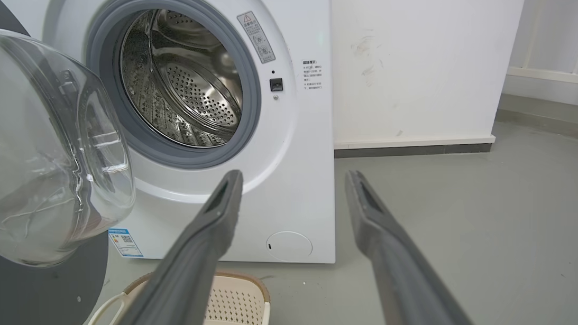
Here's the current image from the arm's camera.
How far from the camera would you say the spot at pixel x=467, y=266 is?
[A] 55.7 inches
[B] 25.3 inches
B

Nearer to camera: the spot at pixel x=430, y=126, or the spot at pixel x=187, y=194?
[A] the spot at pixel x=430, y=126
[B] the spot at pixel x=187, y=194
B

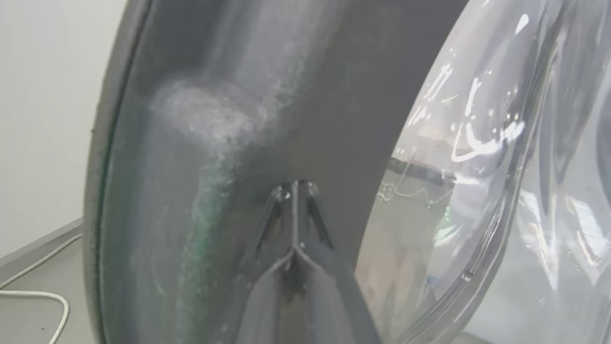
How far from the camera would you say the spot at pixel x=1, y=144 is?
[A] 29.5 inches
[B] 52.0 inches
A

